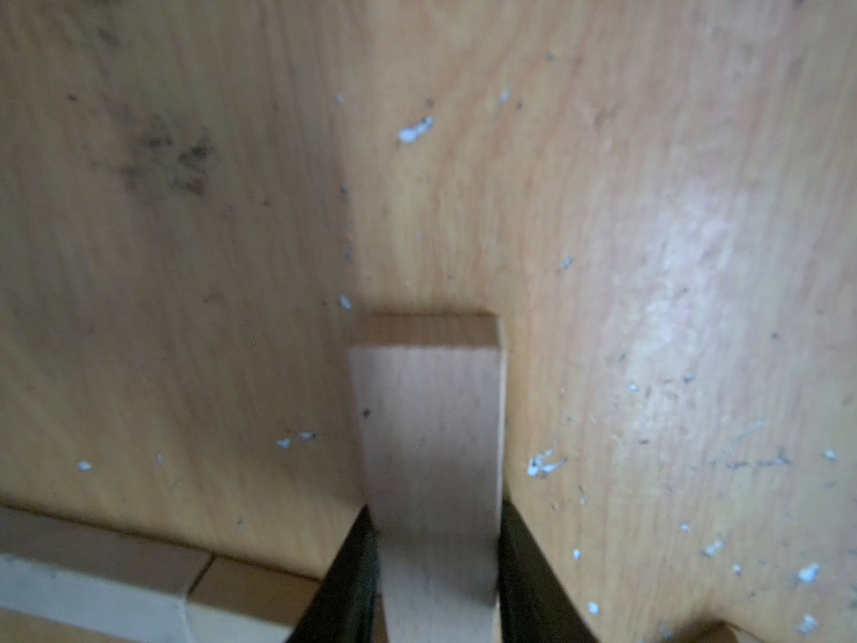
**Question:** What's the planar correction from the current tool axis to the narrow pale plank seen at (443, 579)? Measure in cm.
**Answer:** Right 0.3 centimetres, down 0.0 centimetres

